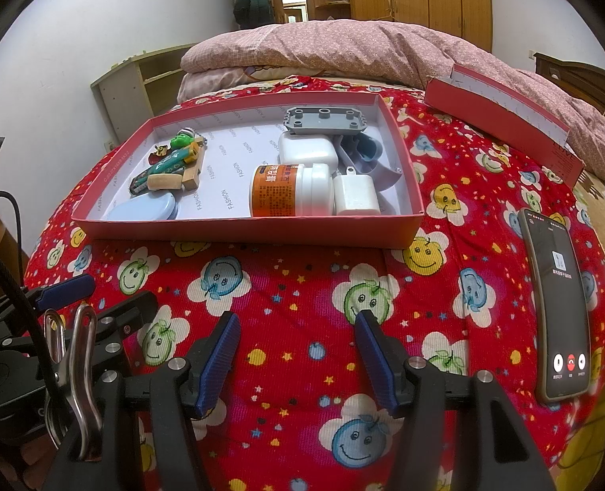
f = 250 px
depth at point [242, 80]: 612 millimeters
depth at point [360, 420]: 92 millimeters
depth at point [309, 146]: 172 millimeters
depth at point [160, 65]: 1046 millimeters
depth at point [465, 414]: 54 millimeters
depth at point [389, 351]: 82 millimeters
